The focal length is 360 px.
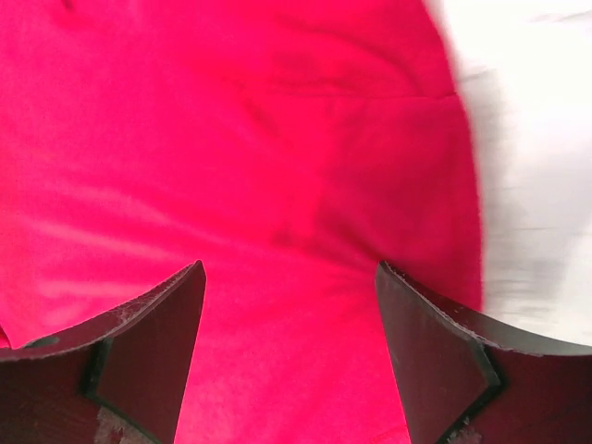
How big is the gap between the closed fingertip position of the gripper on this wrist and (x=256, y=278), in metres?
0.037

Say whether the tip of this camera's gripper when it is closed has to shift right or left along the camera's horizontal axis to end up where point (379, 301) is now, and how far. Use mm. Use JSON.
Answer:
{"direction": "right", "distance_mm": 37}

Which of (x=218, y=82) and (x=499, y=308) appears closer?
(x=499, y=308)

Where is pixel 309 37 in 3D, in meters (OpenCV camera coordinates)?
(0.006, -0.073, 0.142)

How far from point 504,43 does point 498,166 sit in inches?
1.52

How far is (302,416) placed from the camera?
0.193 metres

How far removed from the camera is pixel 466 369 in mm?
73

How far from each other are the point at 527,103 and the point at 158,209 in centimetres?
17.8

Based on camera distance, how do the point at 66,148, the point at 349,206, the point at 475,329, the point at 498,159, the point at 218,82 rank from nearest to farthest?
the point at 475,329
the point at 498,159
the point at 349,206
the point at 218,82
the point at 66,148

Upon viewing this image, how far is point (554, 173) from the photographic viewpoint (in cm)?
11.4

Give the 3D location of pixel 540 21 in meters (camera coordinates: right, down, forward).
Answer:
(0.074, -0.060, 0.107)

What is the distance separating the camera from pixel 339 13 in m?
0.134

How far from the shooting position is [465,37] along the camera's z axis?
117 mm

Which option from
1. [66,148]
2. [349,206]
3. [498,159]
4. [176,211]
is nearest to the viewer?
[498,159]

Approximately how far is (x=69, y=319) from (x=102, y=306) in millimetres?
56

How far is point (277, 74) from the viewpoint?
0.153 metres

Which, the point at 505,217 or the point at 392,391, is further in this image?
the point at 392,391

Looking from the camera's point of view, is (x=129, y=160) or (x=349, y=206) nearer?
(x=349, y=206)

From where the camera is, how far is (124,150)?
0.210m

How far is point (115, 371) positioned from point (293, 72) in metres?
0.125

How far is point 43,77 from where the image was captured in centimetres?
24.2

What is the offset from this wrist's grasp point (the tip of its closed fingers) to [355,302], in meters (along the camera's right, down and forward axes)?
(0.030, 0.015, 0.014)

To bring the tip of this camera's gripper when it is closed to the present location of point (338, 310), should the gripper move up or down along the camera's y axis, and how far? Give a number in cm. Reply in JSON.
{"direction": "down", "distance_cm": 2.0}

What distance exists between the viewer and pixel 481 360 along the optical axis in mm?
67

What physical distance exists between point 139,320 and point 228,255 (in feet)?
0.321

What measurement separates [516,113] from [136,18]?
7.23 inches

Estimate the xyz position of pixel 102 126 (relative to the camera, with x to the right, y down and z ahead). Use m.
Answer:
(-0.117, -0.059, 0.218)
